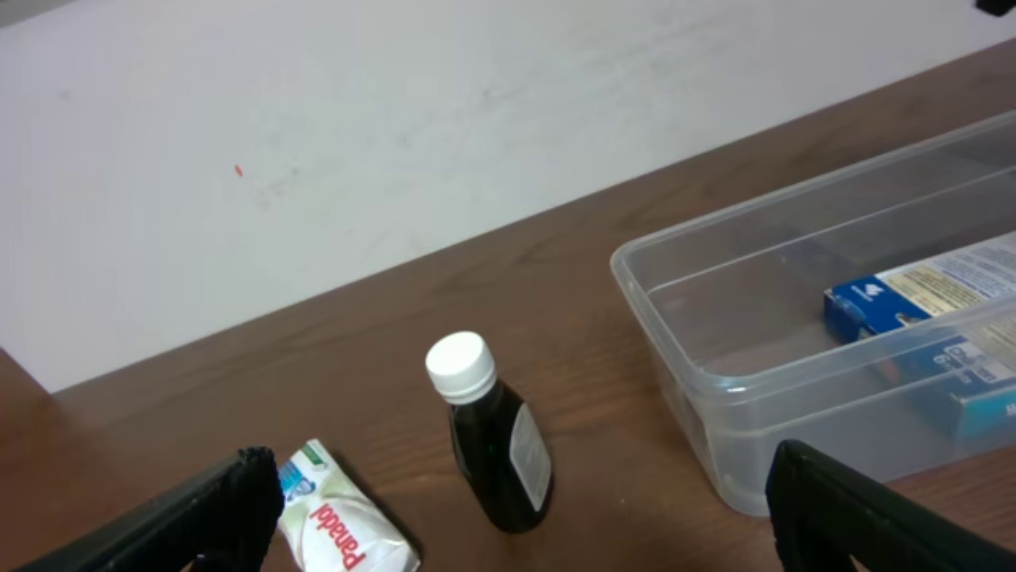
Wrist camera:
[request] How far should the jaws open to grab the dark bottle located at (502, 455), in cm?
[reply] around 4.4 cm
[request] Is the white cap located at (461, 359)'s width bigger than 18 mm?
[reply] yes
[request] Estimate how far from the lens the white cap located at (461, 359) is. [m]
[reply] around 0.237 m
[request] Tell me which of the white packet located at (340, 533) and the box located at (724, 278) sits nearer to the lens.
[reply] the white packet
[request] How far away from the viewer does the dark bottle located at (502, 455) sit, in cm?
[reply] around 25.2 cm
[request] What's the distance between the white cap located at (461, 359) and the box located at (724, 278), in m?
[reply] around 0.179 m
